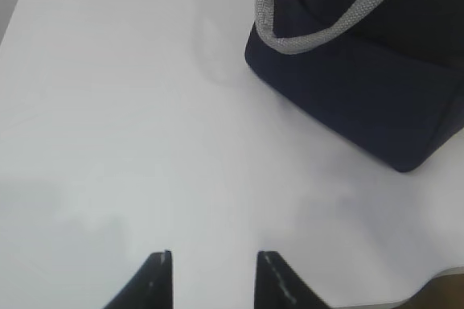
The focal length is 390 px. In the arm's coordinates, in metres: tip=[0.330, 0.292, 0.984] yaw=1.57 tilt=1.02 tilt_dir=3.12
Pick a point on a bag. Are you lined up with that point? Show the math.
Bag: at (367, 85)
Where the gripper would land if it went straight down: below the picture
Gap right in the picture ≈ 0.138 m
Gap up in the picture ≈ 0.222 m
Picture right, in the arm's axes = (cos(yaw), sin(yaw)) = (cos(1.57), sin(1.57)) = (0.001, 1.000)
Picture up, in the arm's axes = (-sin(yaw), cos(yaw)) = (-1.000, 0.001)
Move = gap right × picture right + gap up × picture up = 0.138 × (0.001, 1.000) + 0.222 × (-1.000, 0.001) = (-0.222, 0.138) m
Target = tip + move = (0.330, 0.292) + (-0.222, 0.138) = (0.108, 0.430) m
Length of the move = √((-0.222)² + 0.138²) = 0.261 m
Lined up (within 0.02 m)? 0.261 ≥ 0.02, so no
